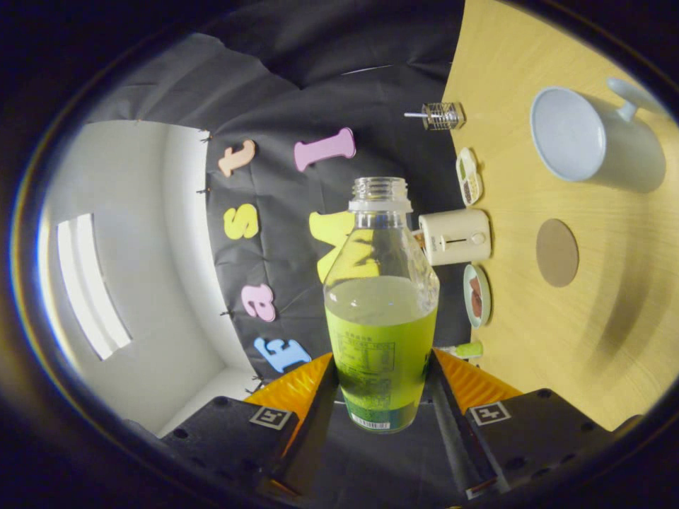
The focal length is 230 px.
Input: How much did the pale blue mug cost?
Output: Can't tell from the photo.
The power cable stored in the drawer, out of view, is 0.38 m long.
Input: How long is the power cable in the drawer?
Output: The power cable in the drawer is 0.38 m long.
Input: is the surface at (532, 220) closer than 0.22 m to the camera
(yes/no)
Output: No
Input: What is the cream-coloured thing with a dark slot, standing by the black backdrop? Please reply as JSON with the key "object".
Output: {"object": "toaster"}
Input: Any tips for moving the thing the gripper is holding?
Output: Keep it upright and grip gently, as it's open.
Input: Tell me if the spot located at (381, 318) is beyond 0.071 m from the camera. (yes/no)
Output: Yes
